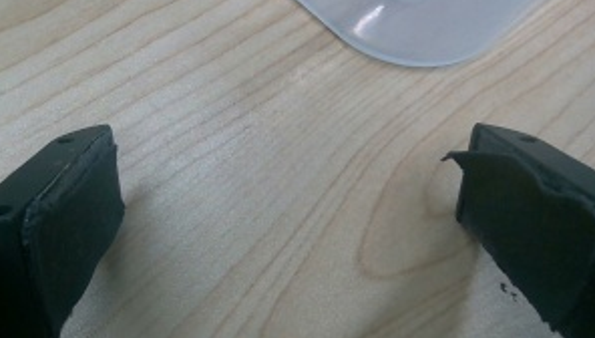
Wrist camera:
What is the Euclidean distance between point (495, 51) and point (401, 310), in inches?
3.2 in

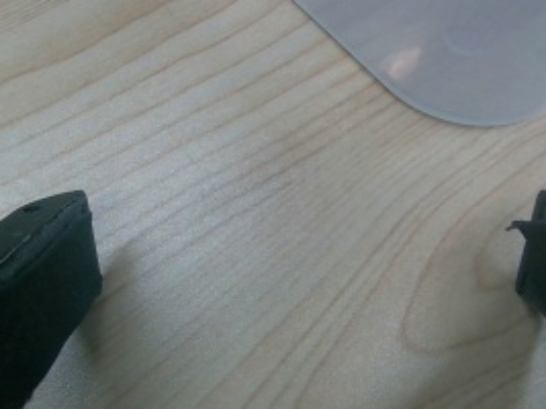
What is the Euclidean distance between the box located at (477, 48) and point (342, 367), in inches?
3.8 in

